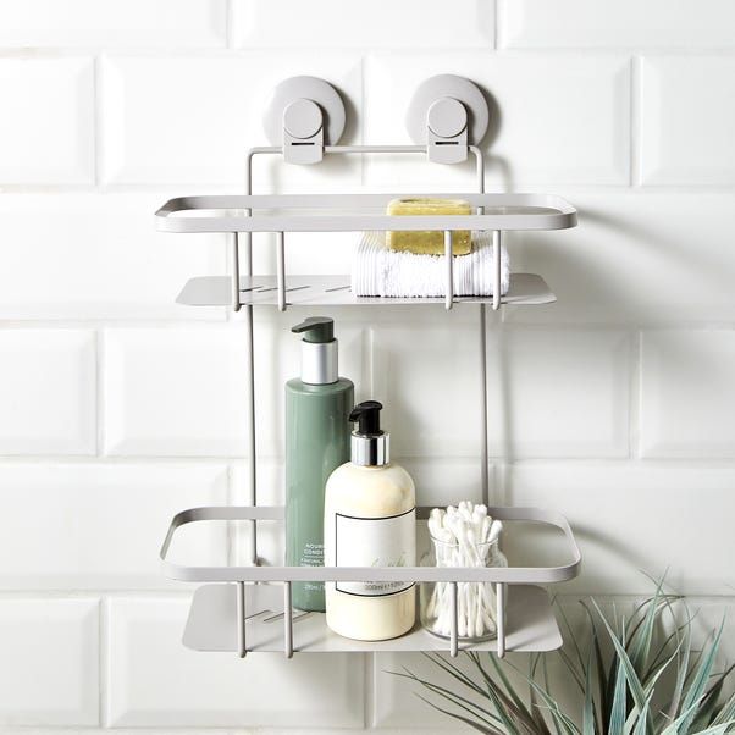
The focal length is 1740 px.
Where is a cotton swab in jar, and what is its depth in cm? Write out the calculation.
Location: (463, 551)
Edge pixels: (463, 501), (463, 636)
Apparent size = 636 - 501 = 135 px
True size ≈ 9.9 cm
Distance = focal length · true size / apparent size = 1740 · 9.9 / 135 = 127.6 cm
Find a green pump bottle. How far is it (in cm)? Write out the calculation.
Location: (313, 451)
Edge pixels: (303, 609), (322, 316)
Apparent size = √((322 - 303)² + (609 - 316)²) = 294 px
True size ≈ 21.6 cm
Distance = focal length · true size / apparent size = 1740 · 21.6 / 294 = 127.8 cm
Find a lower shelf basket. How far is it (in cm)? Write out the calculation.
Location: (293, 630)
Edge pixels: (169, 575), (575, 575)
Apparent size = 575 - 169 = 406 px
True size ≈ 29.9 cm
Distance = focal length · true size / apparent size = 1740 · 29.9 / 406 = 128.1 cm
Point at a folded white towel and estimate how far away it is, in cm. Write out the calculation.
Location: (424, 270)
Edge pixels: (352, 270), (509, 270)
Apparent size = 509 - 352 = 157 px
True size ≈ 11.0 cm
Distance = focal length · true size / apparent size = 1740 · 11.0 / 157 = 121.9 cm
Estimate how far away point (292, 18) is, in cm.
130.5
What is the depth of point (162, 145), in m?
1.321
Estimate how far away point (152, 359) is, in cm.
134.6
